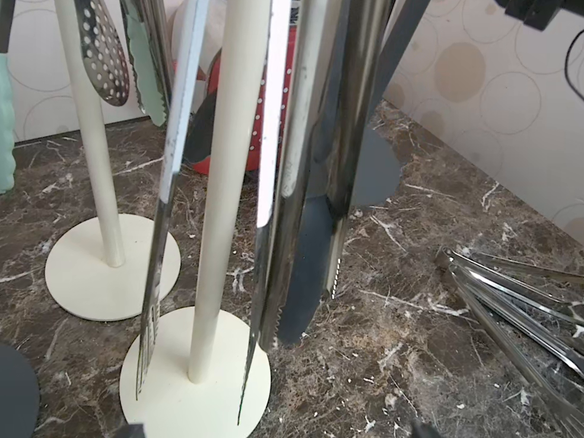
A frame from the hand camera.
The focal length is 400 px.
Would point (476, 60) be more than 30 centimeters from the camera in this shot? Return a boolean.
true
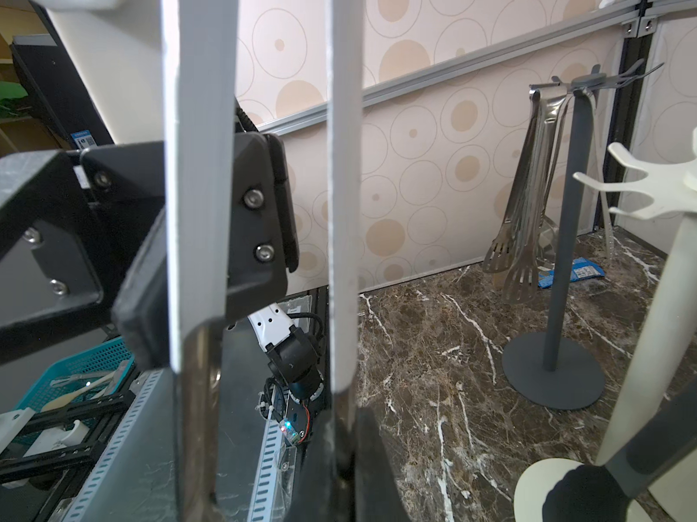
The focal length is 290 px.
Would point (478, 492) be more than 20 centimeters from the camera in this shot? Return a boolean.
true
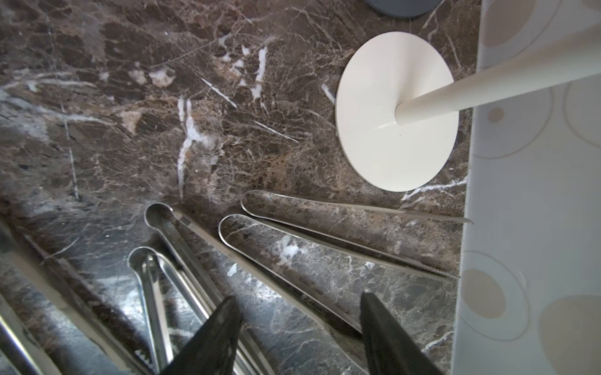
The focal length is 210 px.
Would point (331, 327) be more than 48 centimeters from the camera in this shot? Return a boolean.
false
